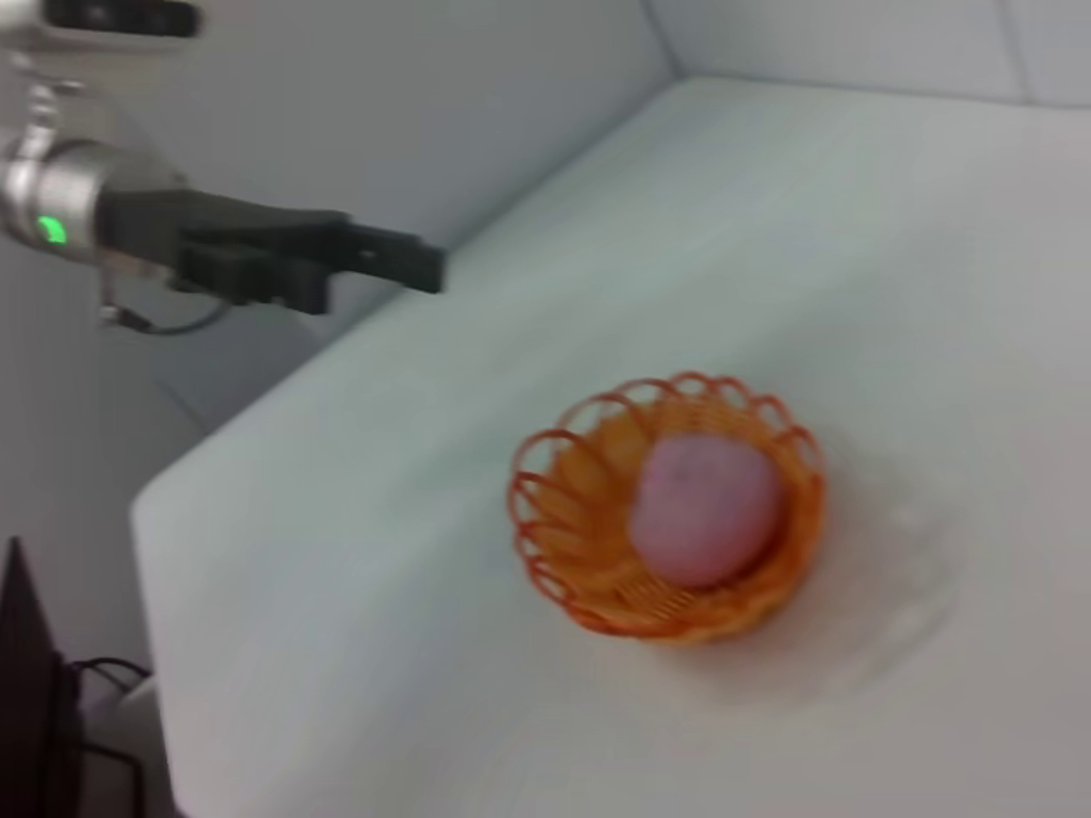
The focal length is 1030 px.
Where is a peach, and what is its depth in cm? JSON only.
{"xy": [703, 508], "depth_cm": 46.6}
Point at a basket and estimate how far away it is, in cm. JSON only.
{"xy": [565, 529], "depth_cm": 54.3}
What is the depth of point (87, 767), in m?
1.016
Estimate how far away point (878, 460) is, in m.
0.513
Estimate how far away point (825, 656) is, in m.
0.448
